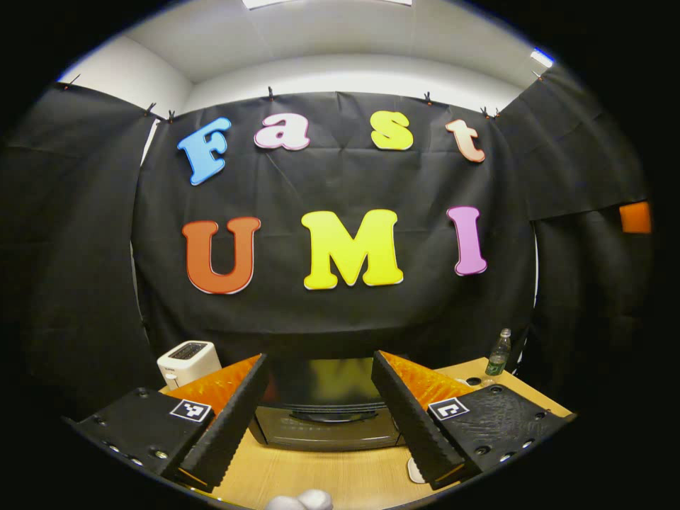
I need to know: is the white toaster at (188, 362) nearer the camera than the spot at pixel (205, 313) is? yes
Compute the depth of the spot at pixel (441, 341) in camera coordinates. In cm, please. ~71.4 centimetres
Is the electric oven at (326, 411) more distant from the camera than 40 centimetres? no
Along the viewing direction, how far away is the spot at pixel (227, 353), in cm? ~64.8 centimetres
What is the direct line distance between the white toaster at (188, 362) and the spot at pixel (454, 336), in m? ~0.862 metres
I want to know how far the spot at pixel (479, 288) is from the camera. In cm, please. ~73.1 centimetres
